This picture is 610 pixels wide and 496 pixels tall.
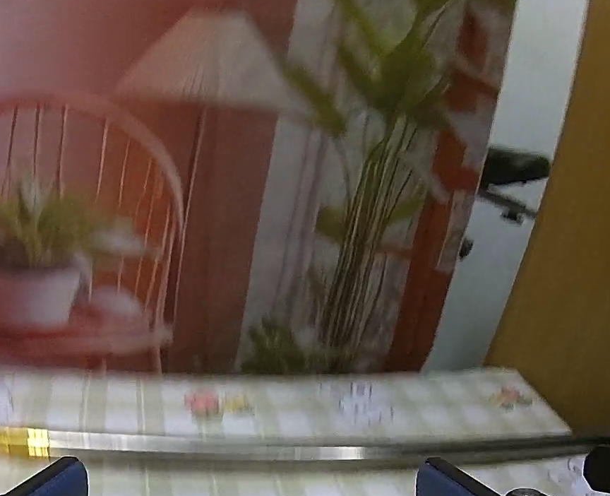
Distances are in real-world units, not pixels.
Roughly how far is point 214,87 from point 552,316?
61.3 cm

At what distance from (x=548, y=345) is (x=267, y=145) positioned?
0.539 metres

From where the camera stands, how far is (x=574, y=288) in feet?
2.482

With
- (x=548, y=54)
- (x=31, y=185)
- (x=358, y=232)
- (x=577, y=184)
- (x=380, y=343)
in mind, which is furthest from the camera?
(x=548, y=54)

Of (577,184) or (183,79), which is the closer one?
(183,79)

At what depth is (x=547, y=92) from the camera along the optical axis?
1.312 m

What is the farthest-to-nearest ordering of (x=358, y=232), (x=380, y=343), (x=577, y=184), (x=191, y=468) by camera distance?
(x=380, y=343) > (x=358, y=232) > (x=577, y=184) > (x=191, y=468)

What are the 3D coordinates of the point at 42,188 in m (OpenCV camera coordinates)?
(-0.345, -0.090, 0.646)

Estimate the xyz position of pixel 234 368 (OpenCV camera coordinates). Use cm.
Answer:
(-11.8, 20.1, 86.8)

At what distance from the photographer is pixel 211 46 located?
2.196 feet

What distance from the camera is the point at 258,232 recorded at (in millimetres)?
796

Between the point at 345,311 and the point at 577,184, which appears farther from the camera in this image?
the point at 345,311

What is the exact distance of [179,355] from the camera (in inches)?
32.31

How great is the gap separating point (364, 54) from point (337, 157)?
165 millimetres

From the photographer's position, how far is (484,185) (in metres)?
1.141

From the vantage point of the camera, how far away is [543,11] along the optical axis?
50.35 inches

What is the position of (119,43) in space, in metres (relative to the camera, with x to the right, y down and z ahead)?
(-0.229, -0.273, 0.621)

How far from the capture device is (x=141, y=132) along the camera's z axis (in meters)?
0.675

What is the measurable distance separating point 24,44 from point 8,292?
350mm

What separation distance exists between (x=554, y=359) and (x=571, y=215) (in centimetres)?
23.1

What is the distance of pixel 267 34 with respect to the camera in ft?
2.268

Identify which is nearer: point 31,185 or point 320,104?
point 31,185

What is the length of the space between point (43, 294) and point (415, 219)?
23.79 inches
